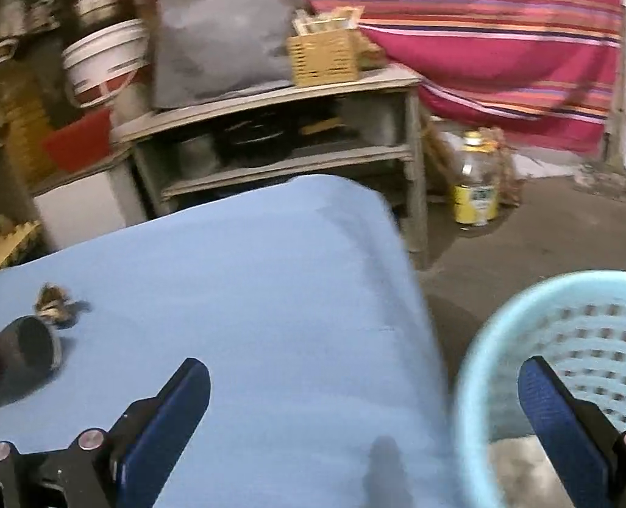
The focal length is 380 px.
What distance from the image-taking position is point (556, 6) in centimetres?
90.9

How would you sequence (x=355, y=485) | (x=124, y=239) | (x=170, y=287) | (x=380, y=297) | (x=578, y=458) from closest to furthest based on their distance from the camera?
(x=578, y=458), (x=355, y=485), (x=380, y=297), (x=170, y=287), (x=124, y=239)

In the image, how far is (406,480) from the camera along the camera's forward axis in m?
0.167

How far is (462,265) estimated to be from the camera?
1058 mm

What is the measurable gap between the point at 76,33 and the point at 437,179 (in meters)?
1.306

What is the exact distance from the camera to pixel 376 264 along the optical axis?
1.108ft

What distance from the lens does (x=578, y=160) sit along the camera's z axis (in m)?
1.283

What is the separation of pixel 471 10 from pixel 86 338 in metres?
1.331

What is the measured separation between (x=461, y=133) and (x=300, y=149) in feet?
2.016

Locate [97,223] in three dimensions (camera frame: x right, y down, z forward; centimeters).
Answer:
(-59.8, -8.4, 91.7)

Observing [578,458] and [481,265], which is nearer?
[578,458]

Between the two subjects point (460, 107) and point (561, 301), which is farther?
point (460, 107)

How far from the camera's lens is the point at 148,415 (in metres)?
0.079

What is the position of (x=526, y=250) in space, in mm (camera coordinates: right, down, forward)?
(668, -12, 1048)

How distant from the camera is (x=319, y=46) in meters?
0.789

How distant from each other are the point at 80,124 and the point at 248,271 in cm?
80.3

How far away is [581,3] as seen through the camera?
0.880 metres

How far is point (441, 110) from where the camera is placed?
119.0 cm

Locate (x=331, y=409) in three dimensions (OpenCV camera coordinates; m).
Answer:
(0.010, 0.095, 0.217)

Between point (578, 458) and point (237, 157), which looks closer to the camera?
point (578, 458)

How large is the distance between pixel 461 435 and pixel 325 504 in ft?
0.264

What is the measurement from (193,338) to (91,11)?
1.125m

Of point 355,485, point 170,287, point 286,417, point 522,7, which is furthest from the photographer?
point 522,7
